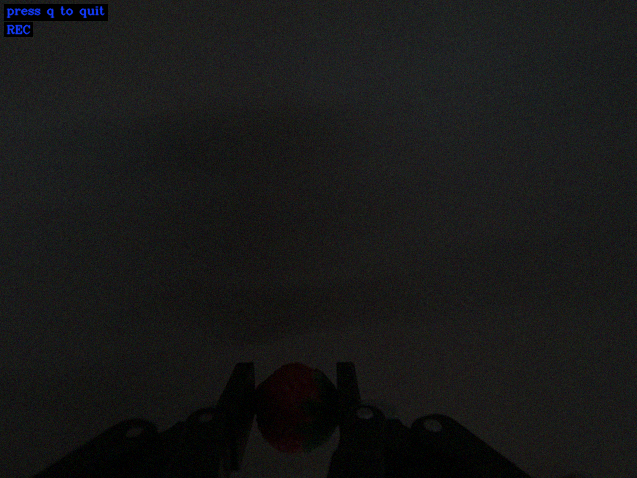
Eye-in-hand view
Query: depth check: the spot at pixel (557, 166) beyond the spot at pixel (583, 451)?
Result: No
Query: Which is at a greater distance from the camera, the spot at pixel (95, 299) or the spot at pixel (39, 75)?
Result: The spot at pixel (95, 299)
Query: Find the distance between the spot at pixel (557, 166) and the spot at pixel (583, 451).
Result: 20.0 cm
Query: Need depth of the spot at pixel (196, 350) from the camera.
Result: 24.4 cm
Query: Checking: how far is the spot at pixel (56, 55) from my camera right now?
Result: 19.2 cm
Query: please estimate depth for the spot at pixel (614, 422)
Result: 25.3 cm
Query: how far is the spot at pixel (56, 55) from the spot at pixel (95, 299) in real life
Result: 13.7 cm
